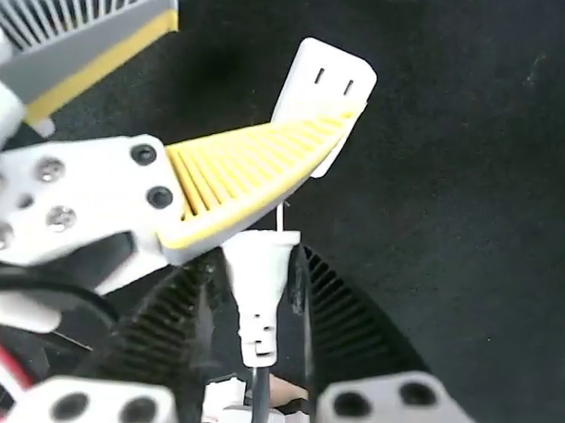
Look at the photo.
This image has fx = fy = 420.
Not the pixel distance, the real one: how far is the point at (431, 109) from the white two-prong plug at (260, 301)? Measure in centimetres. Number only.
11.3

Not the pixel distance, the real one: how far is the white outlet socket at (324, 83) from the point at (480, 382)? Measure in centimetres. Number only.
22.0

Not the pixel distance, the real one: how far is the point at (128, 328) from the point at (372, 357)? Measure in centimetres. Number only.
5.3

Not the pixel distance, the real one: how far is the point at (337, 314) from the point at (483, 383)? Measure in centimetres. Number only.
21.9

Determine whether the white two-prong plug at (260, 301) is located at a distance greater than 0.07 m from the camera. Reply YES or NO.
YES

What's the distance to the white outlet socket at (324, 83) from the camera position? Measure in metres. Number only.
0.158

